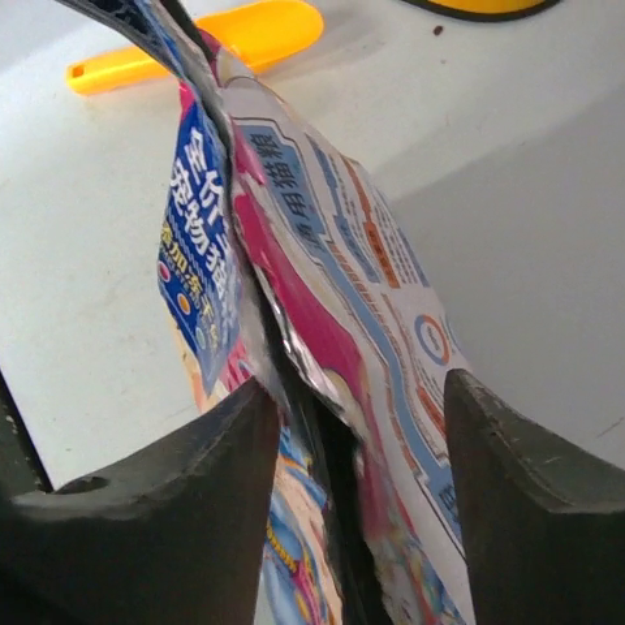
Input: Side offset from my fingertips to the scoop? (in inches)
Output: Left by 3.0 inches.
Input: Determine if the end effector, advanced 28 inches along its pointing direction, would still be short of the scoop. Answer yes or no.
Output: No.
